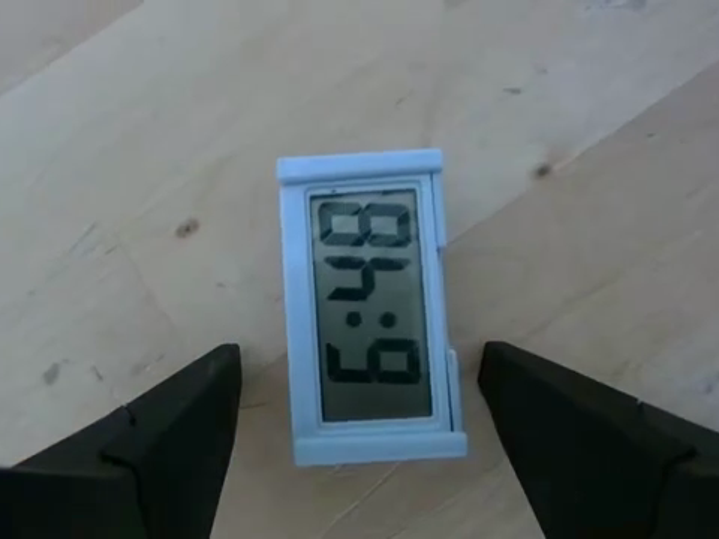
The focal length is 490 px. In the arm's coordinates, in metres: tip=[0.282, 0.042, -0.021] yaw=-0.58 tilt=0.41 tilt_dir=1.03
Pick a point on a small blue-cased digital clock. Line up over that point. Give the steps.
Small blue-cased digital clock: pixel (367, 309)
Going straight down, the gripper lands at: (360, 359)
Error right in the image ≈ 0.001 m
Error up in the image ≈ 0.011 m
Image right, in the arm's axes = (cos(yaw), sin(yaw)) = (cos(-0.58), sin(-0.58)) = (0.836, -0.548)
Image up, in the arm's axes = (-sin(yaw), cos(yaw)) = (0.548, 0.836)
Move = error right · image right + error up · image up = 0.001 · (0.836, -0.548) + 0.011 · (0.548, 0.836) = (0.007, 0.009) m
Target = tip + move = (0.282, 0.042) + (0.007, 0.009) = (0.289, 0.051) m
Length of the move = √(0.007² + 0.009²) = 0.011 m
Lined up already (within 0.02 m)? 0.011 < 0.02, so yes
